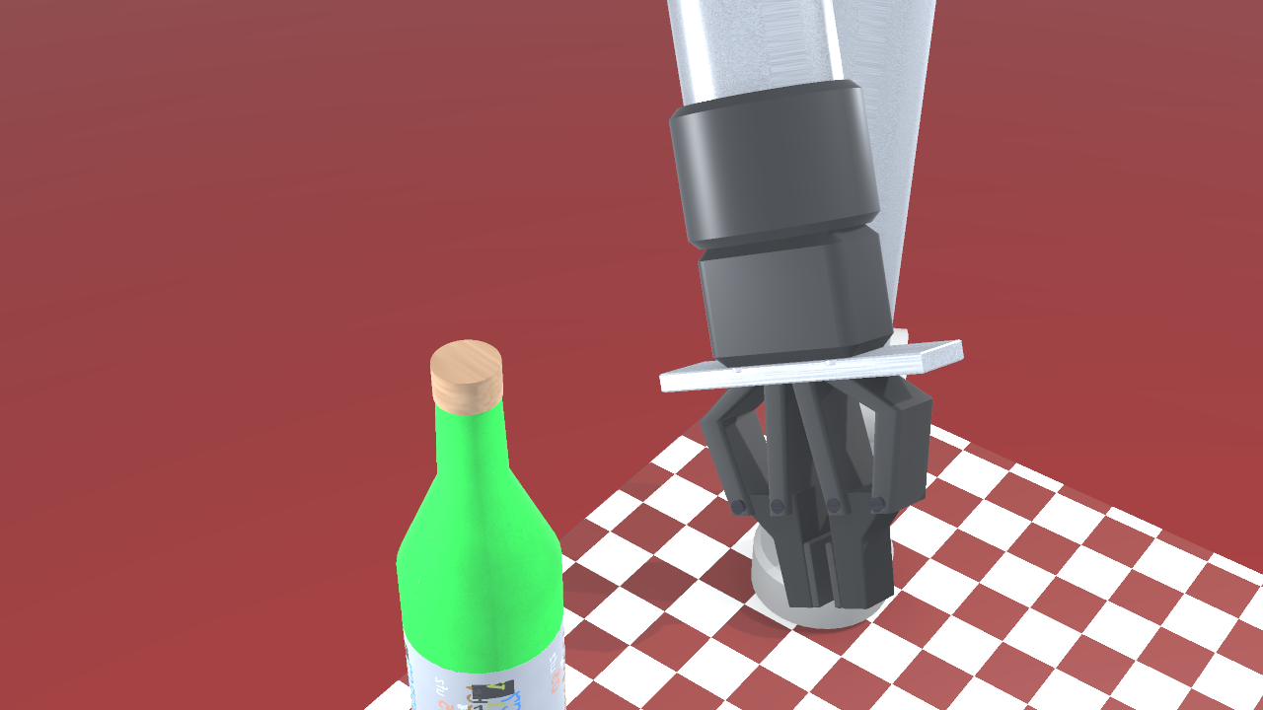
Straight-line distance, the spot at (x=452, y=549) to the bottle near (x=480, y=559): 13 mm.
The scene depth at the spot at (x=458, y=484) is 759 mm.
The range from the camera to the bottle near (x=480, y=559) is 770 mm.
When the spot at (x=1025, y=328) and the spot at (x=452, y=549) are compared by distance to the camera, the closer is the spot at (x=452, y=549).
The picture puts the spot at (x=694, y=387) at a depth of 546 mm.
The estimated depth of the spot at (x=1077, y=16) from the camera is 3426 mm.
